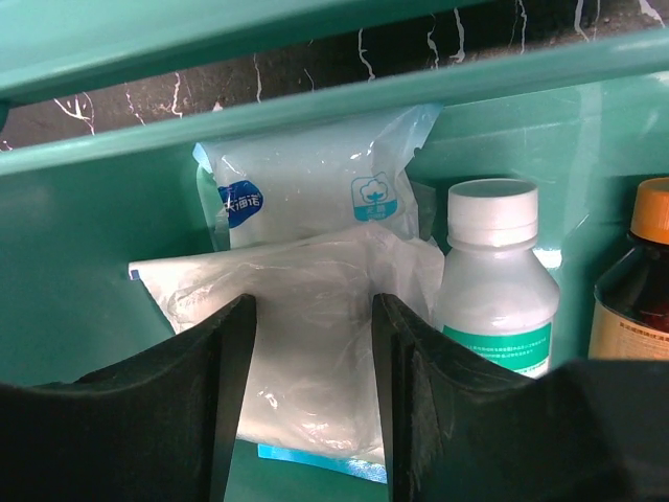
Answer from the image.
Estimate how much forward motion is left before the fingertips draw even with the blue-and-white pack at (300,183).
Around 0.7 inches.
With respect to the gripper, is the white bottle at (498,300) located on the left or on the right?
Right.
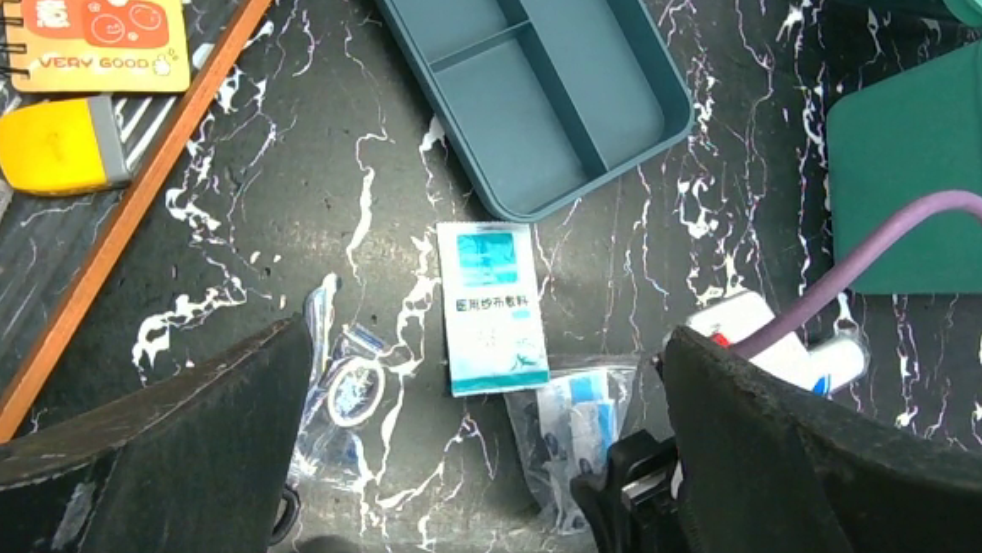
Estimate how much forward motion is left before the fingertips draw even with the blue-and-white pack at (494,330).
Around 5.5 inches.
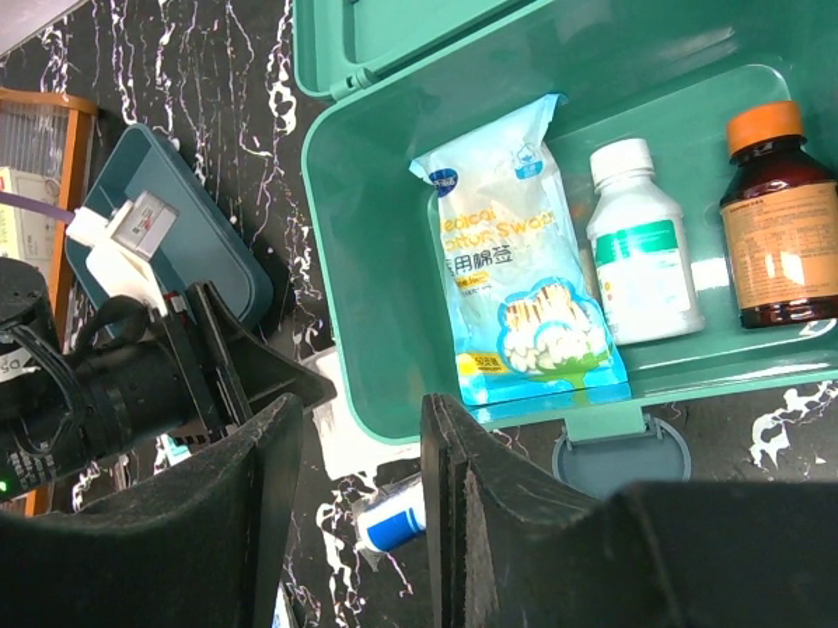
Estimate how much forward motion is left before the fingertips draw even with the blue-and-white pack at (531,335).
Around 4.2 inches.
